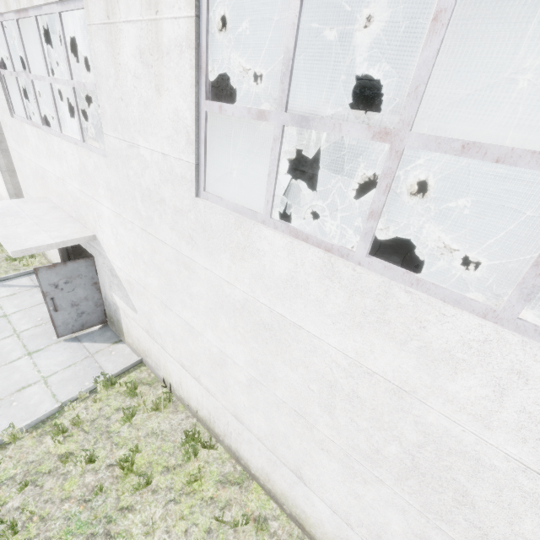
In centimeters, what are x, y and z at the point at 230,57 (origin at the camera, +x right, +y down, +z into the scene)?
(-190, -1028, 1309)

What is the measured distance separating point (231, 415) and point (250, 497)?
153cm

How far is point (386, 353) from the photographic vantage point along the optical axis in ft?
8.19

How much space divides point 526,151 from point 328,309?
6.02ft

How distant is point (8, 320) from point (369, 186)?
18452 mm

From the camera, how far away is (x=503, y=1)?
18.8 feet

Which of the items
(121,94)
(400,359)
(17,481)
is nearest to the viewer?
(400,359)

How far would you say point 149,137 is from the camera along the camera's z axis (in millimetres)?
3729

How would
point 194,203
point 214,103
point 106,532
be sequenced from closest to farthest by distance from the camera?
point 214,103 → point 194,203 → point 106,532

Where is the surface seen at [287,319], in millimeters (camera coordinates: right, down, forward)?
(203, 580, 3170)

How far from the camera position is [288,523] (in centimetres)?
463

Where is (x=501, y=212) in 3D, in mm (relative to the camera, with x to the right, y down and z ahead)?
(11989, -2992, 13977)

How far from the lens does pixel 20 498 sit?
4438mm

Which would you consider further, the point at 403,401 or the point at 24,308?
the point at 24,308

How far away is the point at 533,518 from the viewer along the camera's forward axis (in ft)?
7.02

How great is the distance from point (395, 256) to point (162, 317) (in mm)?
13366

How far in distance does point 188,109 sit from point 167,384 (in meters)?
5.81

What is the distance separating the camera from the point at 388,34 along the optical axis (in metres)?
8.91

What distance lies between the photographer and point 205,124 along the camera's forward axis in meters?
3.10

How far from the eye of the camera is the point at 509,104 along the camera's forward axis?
12609mm

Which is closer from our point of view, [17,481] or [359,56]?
[17,481]

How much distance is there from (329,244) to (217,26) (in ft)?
38.4

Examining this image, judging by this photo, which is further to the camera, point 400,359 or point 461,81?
point 461,81
